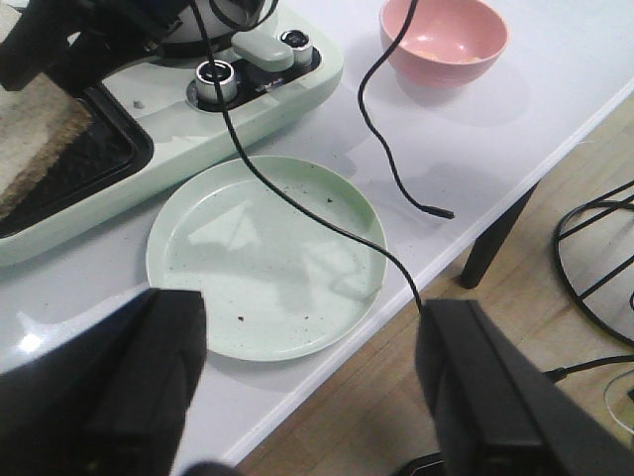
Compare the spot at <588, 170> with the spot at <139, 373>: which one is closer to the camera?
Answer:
Pretty sure it's the spot at <139, 373>.
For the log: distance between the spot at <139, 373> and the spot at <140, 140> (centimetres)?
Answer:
That's roughly 33.1 cm.
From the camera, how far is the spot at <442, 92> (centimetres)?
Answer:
Maybe 54.0 cm.
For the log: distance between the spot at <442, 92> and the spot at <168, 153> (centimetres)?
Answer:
That's roughly 31.1 cm.
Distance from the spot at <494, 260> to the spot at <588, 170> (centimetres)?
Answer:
51.0 cm
